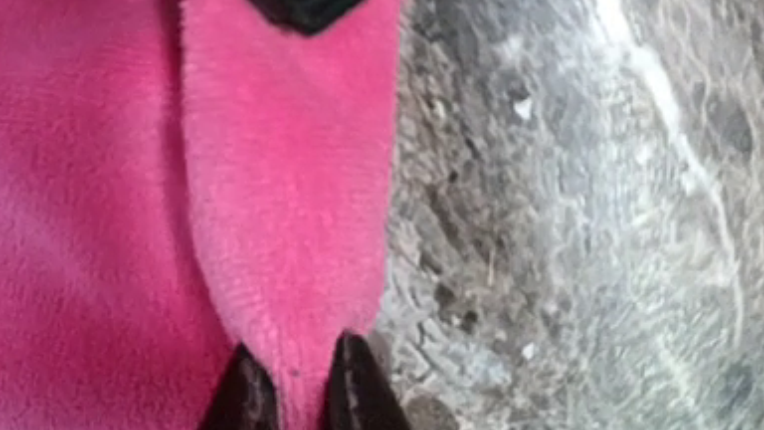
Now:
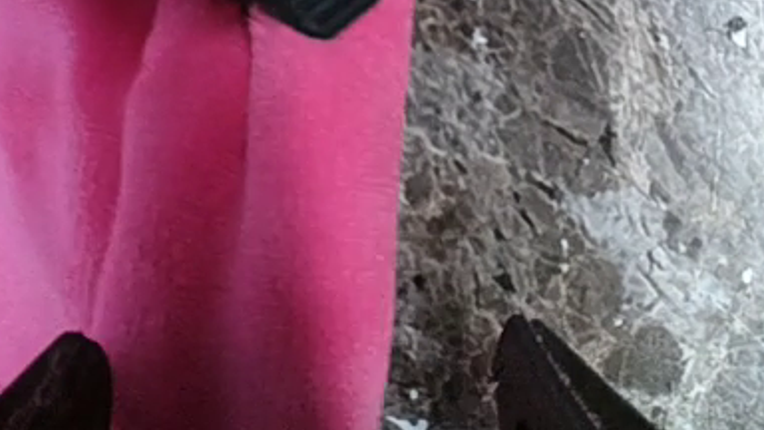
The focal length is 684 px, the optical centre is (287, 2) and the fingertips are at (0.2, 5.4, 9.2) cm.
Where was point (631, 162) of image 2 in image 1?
[400, 231]
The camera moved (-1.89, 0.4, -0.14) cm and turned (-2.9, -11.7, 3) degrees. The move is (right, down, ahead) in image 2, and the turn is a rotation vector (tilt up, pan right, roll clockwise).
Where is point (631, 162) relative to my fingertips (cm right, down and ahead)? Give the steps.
Match in image 1: (400, 231)
Lens distortion: too large to triangulate
Depth ≈ 11.7 cm
Right of the camera ≈ 6.6 cm
Down from the camera ≈ 3.0 cm
From the fingertips = (right, down, depth) - fingertips = (6.6, 3.0, 11.7) - (0.2, 5.4, 9.2) = (6.4, -2.4, 2.5) cm
Between the fingers? no
